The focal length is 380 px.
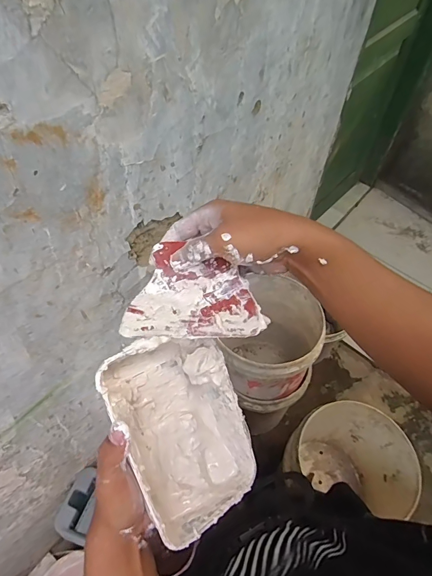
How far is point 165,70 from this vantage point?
501 mm

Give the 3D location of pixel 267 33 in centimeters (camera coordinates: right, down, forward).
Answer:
(8.5, -41.9, 62.9)

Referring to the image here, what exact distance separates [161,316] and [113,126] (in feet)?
0.931

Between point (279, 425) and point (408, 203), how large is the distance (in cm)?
164.3

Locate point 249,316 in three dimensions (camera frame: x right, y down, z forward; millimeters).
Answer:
(28, 24, 319)

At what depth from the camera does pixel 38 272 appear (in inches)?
20.49

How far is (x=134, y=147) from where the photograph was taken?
0.532 meters

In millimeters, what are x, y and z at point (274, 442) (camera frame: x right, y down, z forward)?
(229, 603, 1490)

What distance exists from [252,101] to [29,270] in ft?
1.602

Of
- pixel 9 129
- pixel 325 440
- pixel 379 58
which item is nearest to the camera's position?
pixel 9 129

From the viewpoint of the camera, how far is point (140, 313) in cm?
34.4

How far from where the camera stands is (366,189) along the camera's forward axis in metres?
2.323

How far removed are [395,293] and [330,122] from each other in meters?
0.904

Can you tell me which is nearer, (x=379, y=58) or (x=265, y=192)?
(x=265, y=192)

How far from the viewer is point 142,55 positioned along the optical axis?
459 mm

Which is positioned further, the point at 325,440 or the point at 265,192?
the point at 325,440

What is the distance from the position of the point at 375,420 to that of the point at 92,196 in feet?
3.259

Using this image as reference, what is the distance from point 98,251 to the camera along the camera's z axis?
595mm

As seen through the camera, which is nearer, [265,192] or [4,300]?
[4,300]

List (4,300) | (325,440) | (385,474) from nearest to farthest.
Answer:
(4,300) < (385,474) < (325,440)

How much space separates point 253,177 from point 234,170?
0.111 metres

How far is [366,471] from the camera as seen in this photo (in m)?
1.243

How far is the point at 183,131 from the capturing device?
597 millimetres
